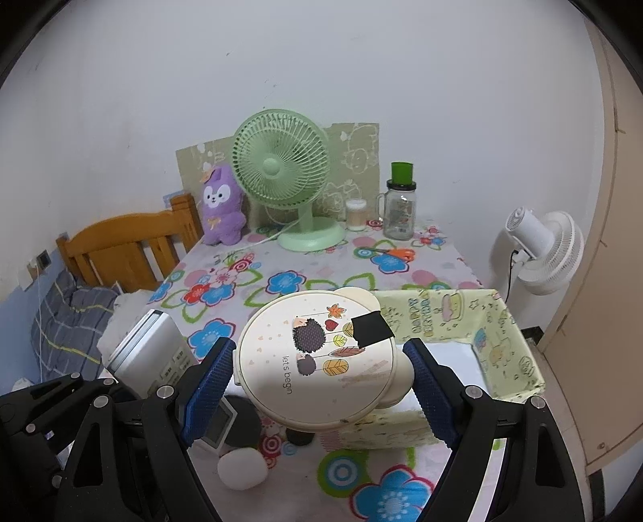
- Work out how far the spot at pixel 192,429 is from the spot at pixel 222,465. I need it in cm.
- 21.2 cm
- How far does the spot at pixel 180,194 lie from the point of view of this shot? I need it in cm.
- 67.1 cm
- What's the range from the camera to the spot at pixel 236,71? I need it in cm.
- 47.0 cm
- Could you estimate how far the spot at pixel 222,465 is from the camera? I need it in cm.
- 19.2 cm
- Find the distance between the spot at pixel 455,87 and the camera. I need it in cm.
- 45.9 cm
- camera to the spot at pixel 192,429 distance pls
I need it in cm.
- 6.2 cm
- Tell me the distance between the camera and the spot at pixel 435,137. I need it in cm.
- 55.5 cm
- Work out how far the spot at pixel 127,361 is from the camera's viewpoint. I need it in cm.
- 8.2 cm
